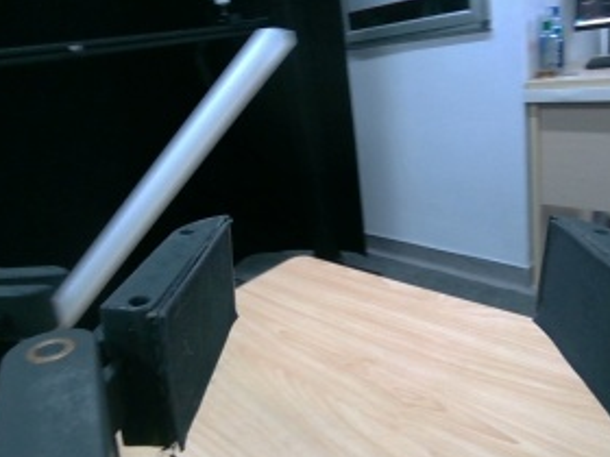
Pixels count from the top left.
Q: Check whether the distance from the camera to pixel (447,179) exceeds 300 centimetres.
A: no
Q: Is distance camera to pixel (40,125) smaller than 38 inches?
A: no
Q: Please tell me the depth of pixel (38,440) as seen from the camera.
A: approximately 5.3 centimetres
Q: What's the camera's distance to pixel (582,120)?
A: approximately 136.2 centimetres
